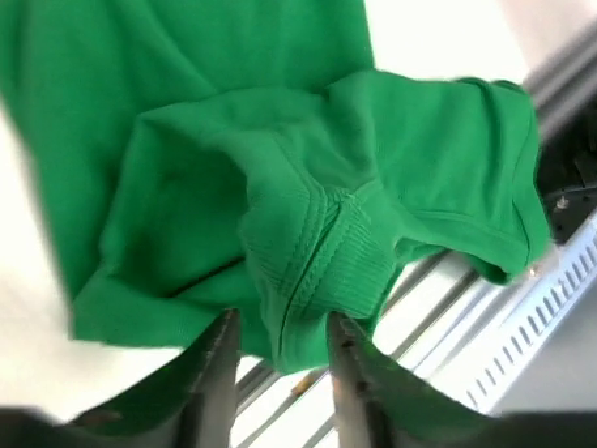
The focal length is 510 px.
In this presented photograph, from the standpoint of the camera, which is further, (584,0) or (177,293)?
(584,0)

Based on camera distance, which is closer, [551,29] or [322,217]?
[322,217]

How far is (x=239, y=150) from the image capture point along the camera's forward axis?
19.3 centimetres

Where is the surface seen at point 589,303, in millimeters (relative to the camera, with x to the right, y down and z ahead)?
(237, 65, 409)

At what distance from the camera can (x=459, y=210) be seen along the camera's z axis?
0.985 feet

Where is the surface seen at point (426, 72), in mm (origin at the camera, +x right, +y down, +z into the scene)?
(86, -101, 349)

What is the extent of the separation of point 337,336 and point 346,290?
55mm

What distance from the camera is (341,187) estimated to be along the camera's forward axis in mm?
191

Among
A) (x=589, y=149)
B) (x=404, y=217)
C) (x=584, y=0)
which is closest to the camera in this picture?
(x=404, y=217)

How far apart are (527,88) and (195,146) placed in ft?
0.939

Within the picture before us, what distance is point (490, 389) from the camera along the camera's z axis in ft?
1.150

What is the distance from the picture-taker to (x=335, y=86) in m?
0.260

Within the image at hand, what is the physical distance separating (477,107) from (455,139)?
2.8 centimetres

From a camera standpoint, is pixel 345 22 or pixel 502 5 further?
pixel 502 5

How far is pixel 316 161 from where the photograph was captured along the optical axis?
210 millimetres

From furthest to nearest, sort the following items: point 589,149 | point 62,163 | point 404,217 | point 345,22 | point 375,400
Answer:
point 589,149 > point 345,22 > point 404,217 > point 62,163 > point 375,400

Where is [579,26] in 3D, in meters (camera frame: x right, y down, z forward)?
(0.232, -0.163, 0.431)

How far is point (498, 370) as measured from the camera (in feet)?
1.168

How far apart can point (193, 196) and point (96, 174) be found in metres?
0.044

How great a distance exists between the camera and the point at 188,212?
0.231 m

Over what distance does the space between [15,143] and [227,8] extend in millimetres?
118

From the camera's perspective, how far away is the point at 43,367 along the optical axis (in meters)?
0.228

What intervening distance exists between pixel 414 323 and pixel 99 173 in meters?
0.209
